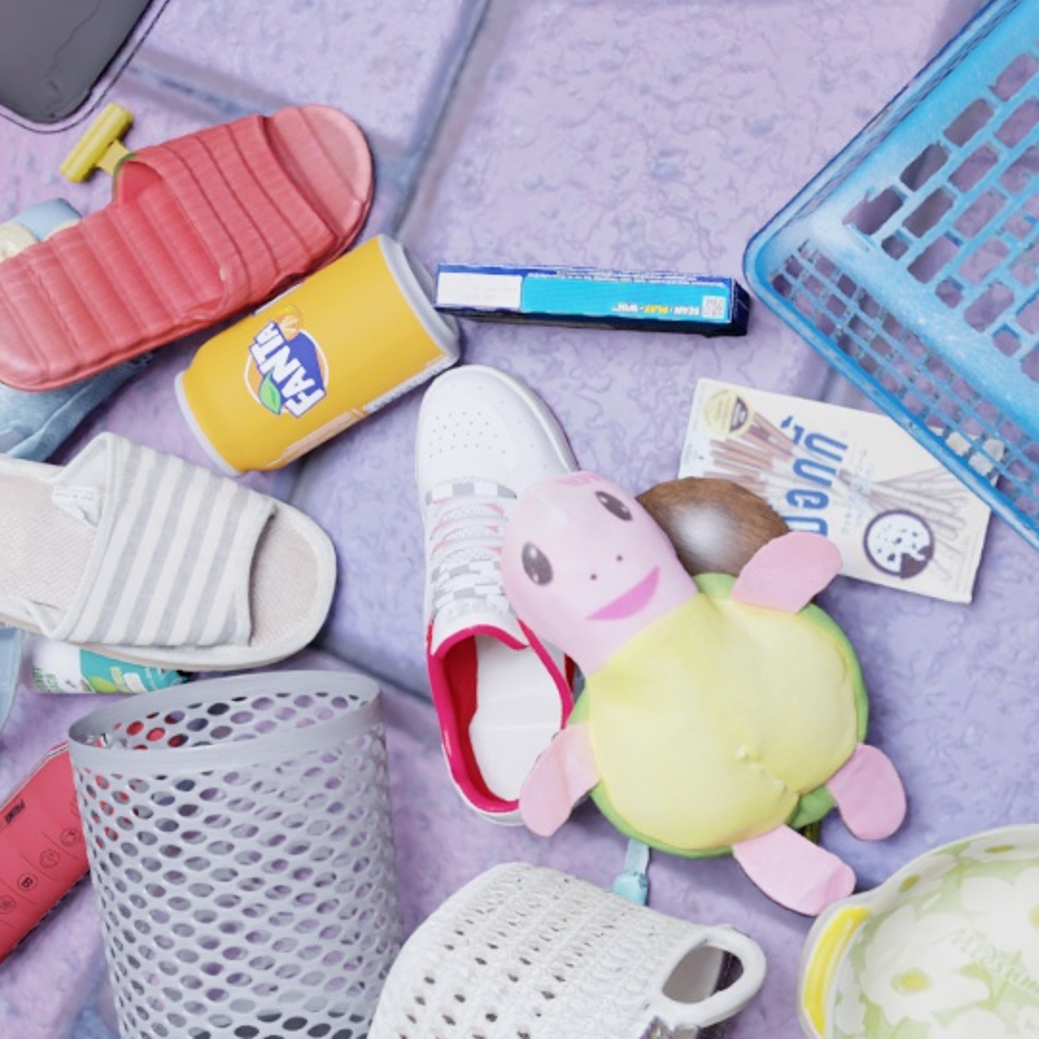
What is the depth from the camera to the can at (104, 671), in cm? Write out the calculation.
Edge pixels: (27, 643), (187, 681)
True span across the view ~ 9.1 cm
Span in pixels = sqrt((187 - 27)**2 + (681 - 643)**2) = 164 px
Focal length ~ 1760 px
Depth = focal length * true span / span in pixels = 1760 * 9.1 / 164 = 97.7 cm
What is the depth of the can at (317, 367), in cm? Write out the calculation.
Edge pixels: (195, 437), (428, 291)
True span across the view ~ 14.7 cm
Span in pixels = sqrt((428 - 195)**2 + (437 - 291)**2) = 275 px
Depth = focal length * true span / span in pixels = 1760 * 14.7 / 275 = 94.1 cm
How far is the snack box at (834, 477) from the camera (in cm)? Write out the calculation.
Edge pixels: (679, 456), (987, 527)
True span across the view ~ 15.7 cm
Span in pixels = sqrt((987 - 679)**2 + (527 - 456)**2) = 316 px
Depth = focal length * true span / span in pixels = 1760 * 15.7 / 316 = 87.4 cm
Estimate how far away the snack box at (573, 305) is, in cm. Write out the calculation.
Edge pixels: (435, 289), (748, 307)
True span across the view ~ 16.0 cm
Span in pixels = sqrt((748 - 435)**2 + (307 - 289)**2) = 314 px
Depth = focal length * true span / span in pixels = 1760 * 16.0 / 314 = 89.7 cm
